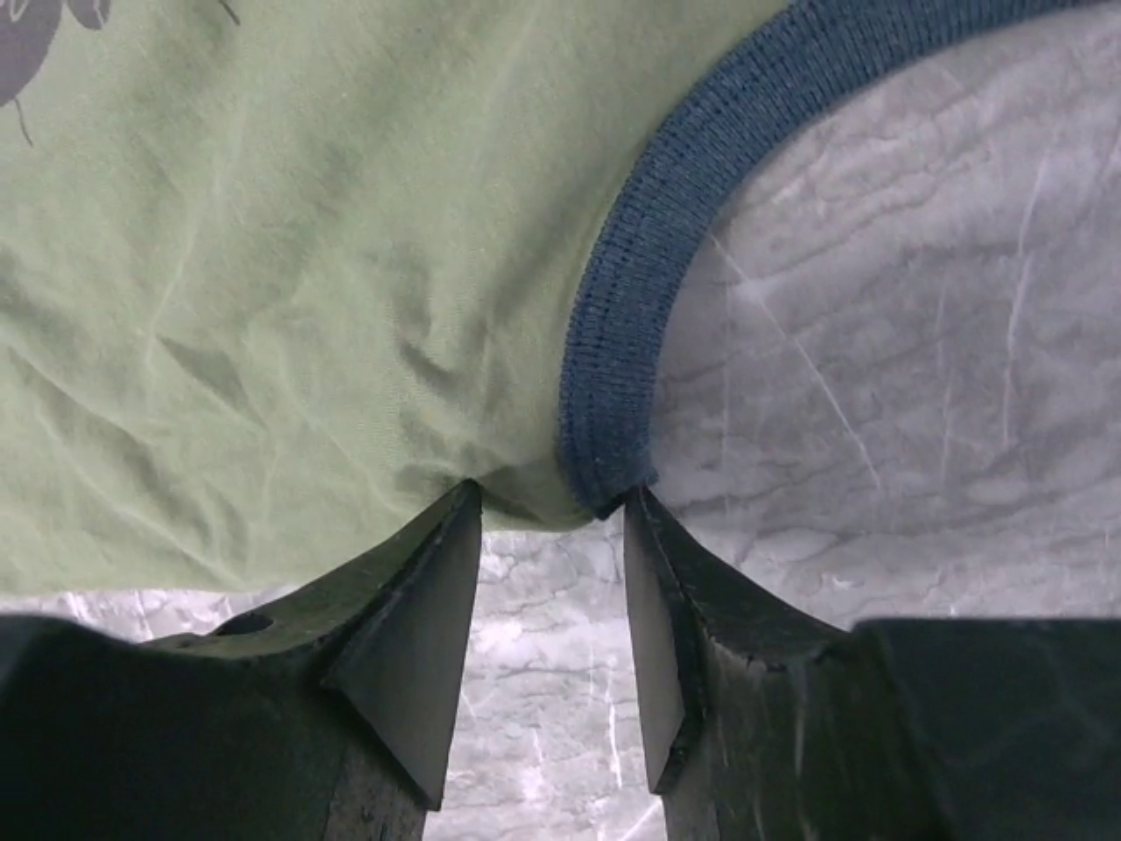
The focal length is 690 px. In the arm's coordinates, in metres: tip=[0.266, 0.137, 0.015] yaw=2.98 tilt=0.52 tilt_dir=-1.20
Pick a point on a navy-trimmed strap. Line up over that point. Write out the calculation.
Navy-trimmed strap: at (824, 51)
Spot straight below the gripper: (554, 495)
Offset right in the picture ≈ 0.045 m
Offset up in the picture ≈ 0.086 m
Picture right, in the arm's axes = (cos(yaw), sin(yaw)) = (cos(2.98), sin(2.98)) = (-0.987, 0.161)
Picture up, in the arm's axes = (-sin(yaw), cos(yaw)) = (-0.161, -0.987)
Move = offset right × picture right + offset up × picture up = 0.045 × (-0.987, 0.161) + 0.086 × (-0.161, -0.987) = (-0.058, -0.078) m
New position = tip + move = (0.266, 0.137) + (-0.058, -0.078) = (0.208, 0.059) m
Distance to move = √((-0.058)² + (-0.078)²) = 0.097 m
Lined up before moving (within 0.02 m)? 0.097 ≥ 0.02, so no
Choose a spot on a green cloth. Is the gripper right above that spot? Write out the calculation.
Green cloth: at (302, 226)
Spot straight below the gripper: (554, 495)
Offset right in the picture ≈ -0.055 m
Offset up in the picture ≈ 0.056 m
Picture right, in the arm's axes = (cos(yaw), sin(yaw)) = (cos(2.98), sin(2.98)) = (-0.987, 0.161)
Picture up, in the arm's axes = (-sin(yaw), cos(yaw)) = (-0.161, -0.987)
Move = offset right × picture right + offset up × picture up = -0.055 × (-0.987, 0.161) + 0.056 × (-0.161, -0.987) = (0.045, -0.064) m
New position = tip + move = (0.266, 0.137) + (0.045, -0.064) = (0.311, 0.073) m
Distance to move = √(0.045² + (-0.064)²) = 0.078 m
Lined up (within 0.02 m)? 0.078 ≥ 0.02, so no
